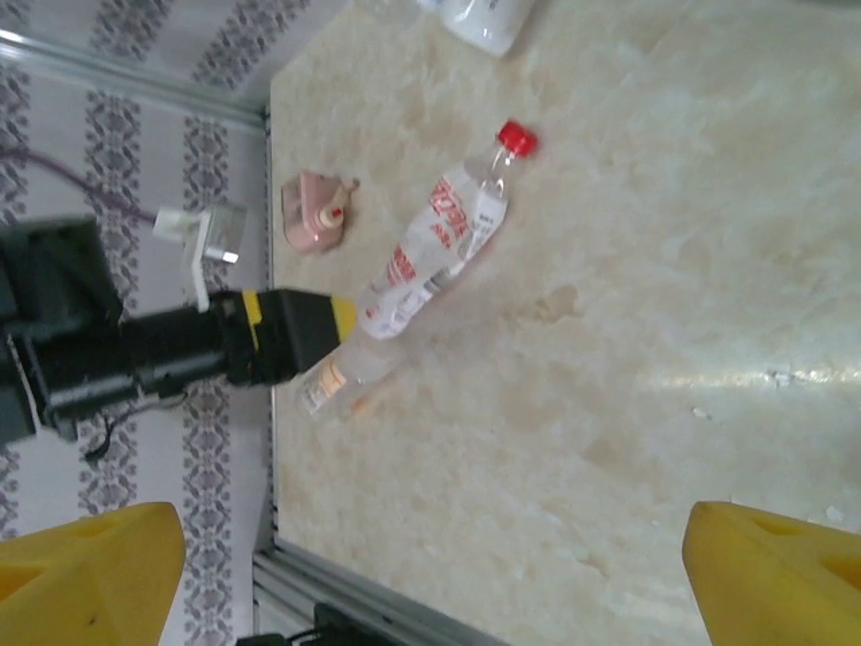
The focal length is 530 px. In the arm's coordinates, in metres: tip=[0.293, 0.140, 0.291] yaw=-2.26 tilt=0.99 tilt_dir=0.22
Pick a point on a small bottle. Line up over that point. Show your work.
Small bottle: pixel (489, 26)
Spot straight below the gripper: (847, 423)
Offset right in the picture ≈ -0.194 m
Offset up in the picture ≈ 0.297 m
Picture right, in the arm's axes = (cos(yaw), sin(yaw)) = (cos(-2.26), sin(-2.26)) = (-0.636, -0.772)
Picture up, in the arm's axes = (-sin(yaw), cos(yaw)) = (0.772, -0.636)
Move = offset right × picture right + offset up × picture up = -0.194 × (-0.636, -0.772) + 0.297 × (0.772, -0.636) = (0.353, -0.039) m
Goal = tip + move = (0.293, 0.140) + (0.353, -0.039) = (0.646, 0.101) m
Length of the move = √(0.353² + (-0.039)²) = 0.355 m
Lined up already (within 0.02 m)? 0.355 ≥ 0.02, so no
